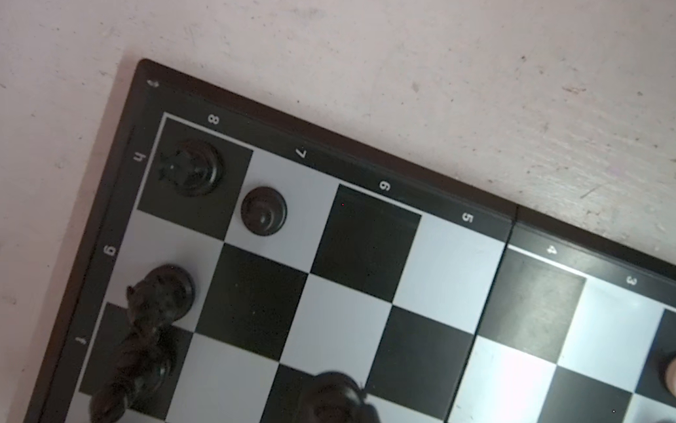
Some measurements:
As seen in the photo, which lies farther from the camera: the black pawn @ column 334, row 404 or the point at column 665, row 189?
the point at column 665, row 189
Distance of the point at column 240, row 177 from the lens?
I'd say 15.2 centimetres.
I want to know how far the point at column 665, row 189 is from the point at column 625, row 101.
Somewhere around 3.8 centimetres.
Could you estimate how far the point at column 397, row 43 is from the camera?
Maybe 16.7 centimetres.
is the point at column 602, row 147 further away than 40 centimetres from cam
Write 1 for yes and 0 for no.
0
